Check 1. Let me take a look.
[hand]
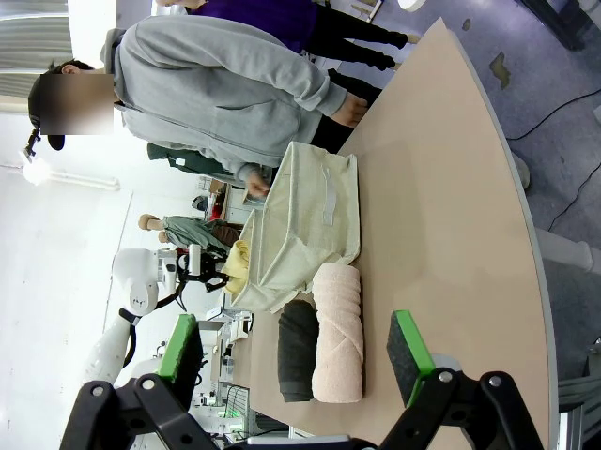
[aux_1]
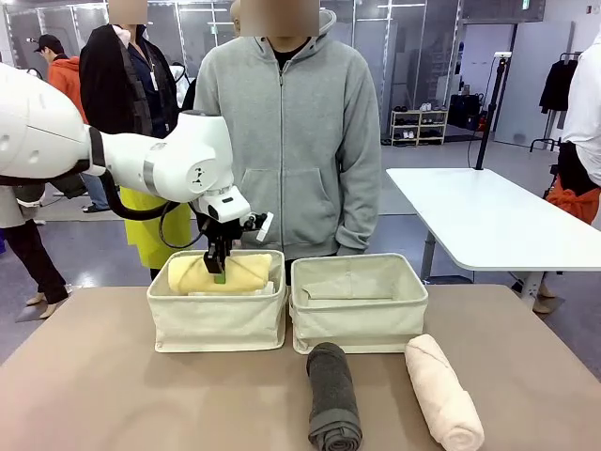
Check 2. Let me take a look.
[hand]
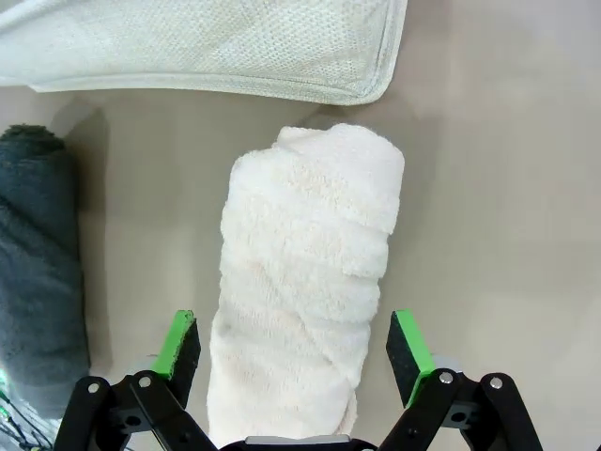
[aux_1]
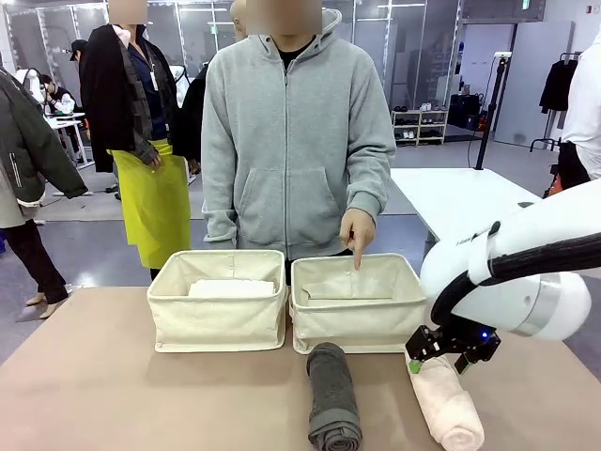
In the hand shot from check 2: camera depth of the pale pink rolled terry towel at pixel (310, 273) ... 5.2 inches
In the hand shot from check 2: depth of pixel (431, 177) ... 7.0 inches
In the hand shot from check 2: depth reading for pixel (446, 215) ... 7.1 inches
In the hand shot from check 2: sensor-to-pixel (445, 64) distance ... 6.4 inches
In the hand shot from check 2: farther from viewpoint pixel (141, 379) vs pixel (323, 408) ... pixel (323, 408)
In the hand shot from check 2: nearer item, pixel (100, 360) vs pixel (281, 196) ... pixel (281, 196)
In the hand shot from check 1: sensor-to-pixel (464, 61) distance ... 14.9 inches
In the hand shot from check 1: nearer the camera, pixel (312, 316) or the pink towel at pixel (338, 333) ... the pink towel at pixel (338, 333)
